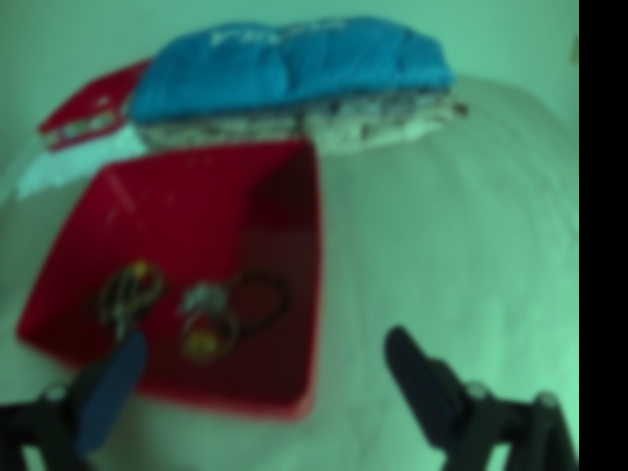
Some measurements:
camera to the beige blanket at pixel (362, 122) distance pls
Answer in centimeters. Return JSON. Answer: {"result_cm": 35.4}
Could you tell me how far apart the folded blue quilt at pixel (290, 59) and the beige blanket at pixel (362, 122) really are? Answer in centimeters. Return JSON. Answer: {"result_cm": 12.4}
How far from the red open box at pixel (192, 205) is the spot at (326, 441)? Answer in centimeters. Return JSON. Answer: {"result_cm": 27.3}
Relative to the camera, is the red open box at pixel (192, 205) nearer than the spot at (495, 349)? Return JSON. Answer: {"result": false}
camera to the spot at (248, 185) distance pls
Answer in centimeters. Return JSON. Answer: {"result_cm": 31.8}
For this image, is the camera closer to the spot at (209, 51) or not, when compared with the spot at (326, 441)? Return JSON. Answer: {"result": false}
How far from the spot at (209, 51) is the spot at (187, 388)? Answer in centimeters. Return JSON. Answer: {"result_cm": 43.9}
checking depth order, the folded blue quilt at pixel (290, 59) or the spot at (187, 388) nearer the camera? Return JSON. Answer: {"result": "spot at (187, 388)"}
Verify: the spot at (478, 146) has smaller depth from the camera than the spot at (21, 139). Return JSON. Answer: {"result": true}
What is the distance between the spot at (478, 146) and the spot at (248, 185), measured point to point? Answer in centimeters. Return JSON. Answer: {"result_cm": 32.7}
